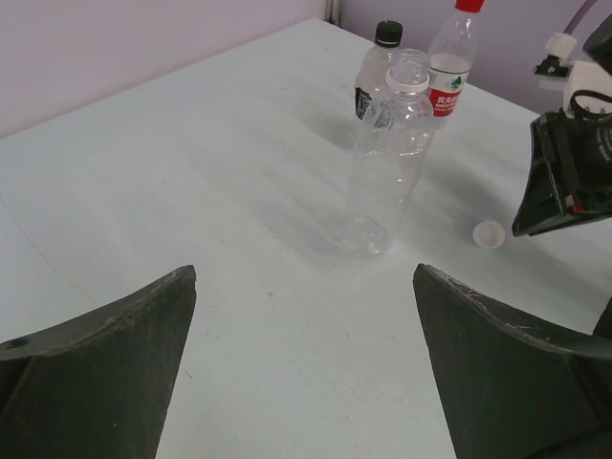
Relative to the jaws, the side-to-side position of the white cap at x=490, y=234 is 0.211 metres to the right.
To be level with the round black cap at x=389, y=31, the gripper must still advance 0.357 metres.
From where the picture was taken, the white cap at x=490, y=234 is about 0.428 metres away.
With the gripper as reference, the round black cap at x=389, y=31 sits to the right.
